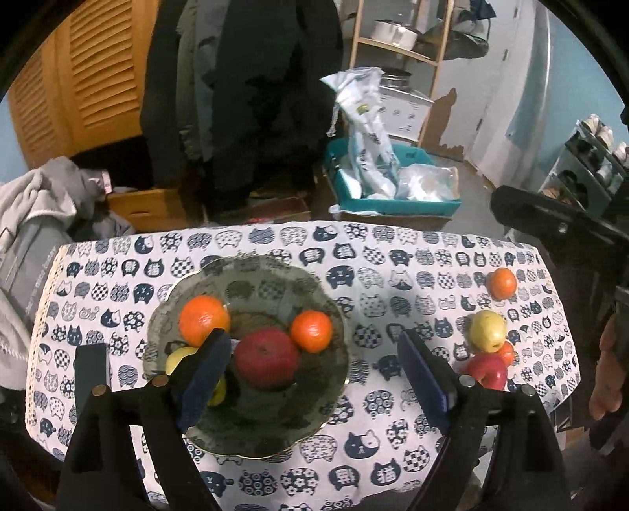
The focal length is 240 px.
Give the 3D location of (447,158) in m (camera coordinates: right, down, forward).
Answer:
(1.091, -0.866, 1.592)

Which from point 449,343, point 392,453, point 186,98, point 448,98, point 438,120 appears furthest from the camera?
point 438,120

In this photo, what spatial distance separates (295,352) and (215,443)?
0.138 metres

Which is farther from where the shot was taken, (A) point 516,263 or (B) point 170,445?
(A) point 516,263

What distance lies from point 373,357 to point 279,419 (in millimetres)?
136

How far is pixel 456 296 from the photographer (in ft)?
1.229

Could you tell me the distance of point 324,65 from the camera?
0.410 meters

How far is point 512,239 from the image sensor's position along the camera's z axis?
3.512ft

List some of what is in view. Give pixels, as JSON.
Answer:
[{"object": "bowl", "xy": [252, 444]}]

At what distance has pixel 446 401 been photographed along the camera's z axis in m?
0.064

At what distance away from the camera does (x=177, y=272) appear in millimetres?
333

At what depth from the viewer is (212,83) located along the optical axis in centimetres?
34.4

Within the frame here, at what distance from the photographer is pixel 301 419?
0.786 ft

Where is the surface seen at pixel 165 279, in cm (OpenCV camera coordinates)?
(-23.0, 2.2, 32.6)

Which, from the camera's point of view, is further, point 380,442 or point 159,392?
point 380,442

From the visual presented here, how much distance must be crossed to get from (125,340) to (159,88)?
0.505 m

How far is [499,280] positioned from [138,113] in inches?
36.45

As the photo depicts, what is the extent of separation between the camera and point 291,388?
0.262 metres
